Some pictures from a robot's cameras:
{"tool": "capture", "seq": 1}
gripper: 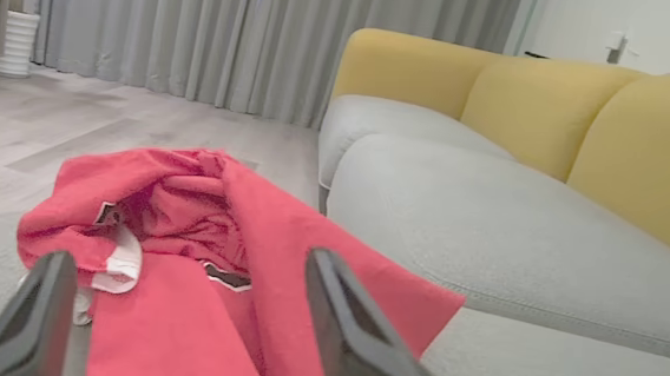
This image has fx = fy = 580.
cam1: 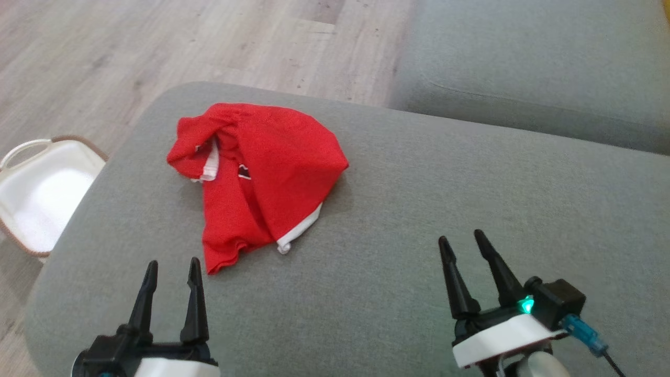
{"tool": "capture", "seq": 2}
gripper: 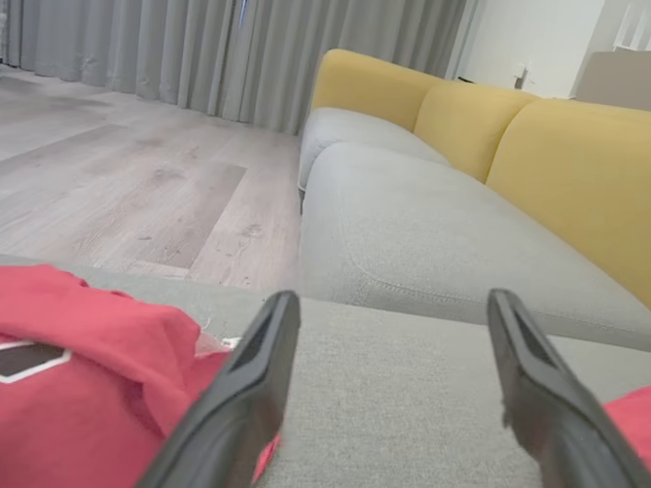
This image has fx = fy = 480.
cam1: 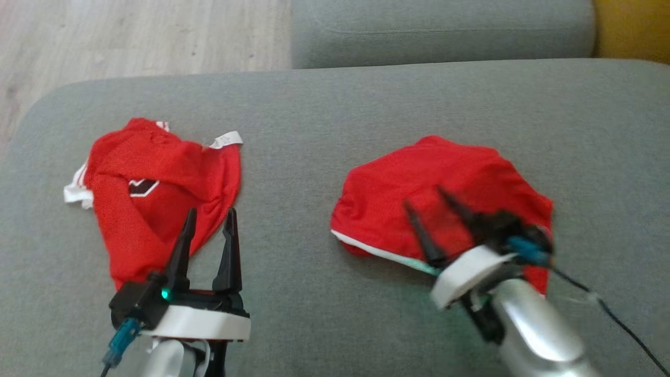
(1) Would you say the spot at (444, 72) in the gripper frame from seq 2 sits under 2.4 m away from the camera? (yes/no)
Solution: No
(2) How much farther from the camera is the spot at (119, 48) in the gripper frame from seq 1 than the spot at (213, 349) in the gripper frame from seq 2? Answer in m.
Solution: 3.33 m
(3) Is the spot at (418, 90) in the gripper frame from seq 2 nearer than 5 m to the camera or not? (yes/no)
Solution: Yes
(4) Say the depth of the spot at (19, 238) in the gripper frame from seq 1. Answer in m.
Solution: 0.28 m
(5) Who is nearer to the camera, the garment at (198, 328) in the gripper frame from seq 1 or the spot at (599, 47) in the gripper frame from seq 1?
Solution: The garment at (198, 328) in the gripper frame from seq 1
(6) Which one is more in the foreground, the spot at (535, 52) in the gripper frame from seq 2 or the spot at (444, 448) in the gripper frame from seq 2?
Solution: The spot at (444, 448) in the gripper frame from seq 2
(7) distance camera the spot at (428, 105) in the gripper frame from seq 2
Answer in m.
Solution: 2.55 m
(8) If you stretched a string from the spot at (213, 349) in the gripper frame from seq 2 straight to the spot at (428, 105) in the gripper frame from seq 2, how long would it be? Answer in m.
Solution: 2.48 m
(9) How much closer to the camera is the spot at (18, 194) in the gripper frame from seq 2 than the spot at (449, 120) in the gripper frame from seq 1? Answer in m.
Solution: 1.08 m
